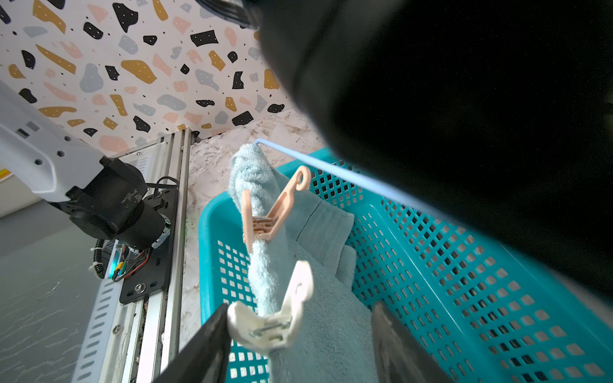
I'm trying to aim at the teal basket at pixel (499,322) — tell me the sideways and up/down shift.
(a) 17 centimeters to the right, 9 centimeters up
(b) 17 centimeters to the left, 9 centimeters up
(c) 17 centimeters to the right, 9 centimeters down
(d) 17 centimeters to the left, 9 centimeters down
c
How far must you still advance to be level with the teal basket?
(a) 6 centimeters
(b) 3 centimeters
a
